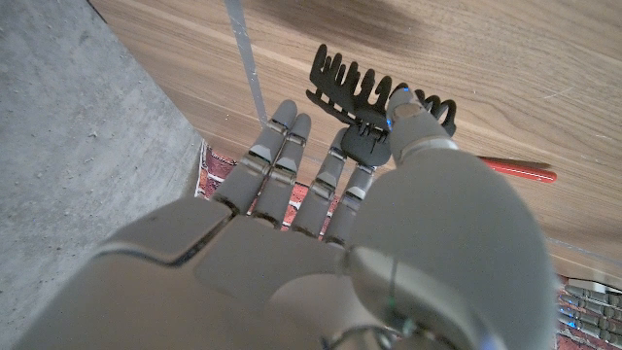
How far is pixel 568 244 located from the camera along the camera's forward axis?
0.50 meters

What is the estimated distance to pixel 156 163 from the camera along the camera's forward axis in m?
0.49

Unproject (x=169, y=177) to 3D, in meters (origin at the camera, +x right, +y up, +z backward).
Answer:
(-0.368, 0.012, -0.546)

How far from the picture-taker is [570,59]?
0.17m

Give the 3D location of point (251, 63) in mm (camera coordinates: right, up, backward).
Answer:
(-84, 145, -286)

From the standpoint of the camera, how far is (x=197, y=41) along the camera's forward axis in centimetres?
27.9

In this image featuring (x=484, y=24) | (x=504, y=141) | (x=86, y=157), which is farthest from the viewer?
(x=86, y=157)

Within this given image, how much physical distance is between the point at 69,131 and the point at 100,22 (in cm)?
14.8

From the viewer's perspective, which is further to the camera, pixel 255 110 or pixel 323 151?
pixel 323 151

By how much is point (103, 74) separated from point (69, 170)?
142mm

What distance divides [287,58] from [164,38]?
0.18 meters

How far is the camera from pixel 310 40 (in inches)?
8.90

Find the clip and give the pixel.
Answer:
[360,93]

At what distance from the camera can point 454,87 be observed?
223mm

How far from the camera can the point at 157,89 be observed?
43.1 centimetres

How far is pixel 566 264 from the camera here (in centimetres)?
63.0

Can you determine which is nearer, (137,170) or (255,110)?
(255,110)

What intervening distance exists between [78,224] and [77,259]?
0.215ft
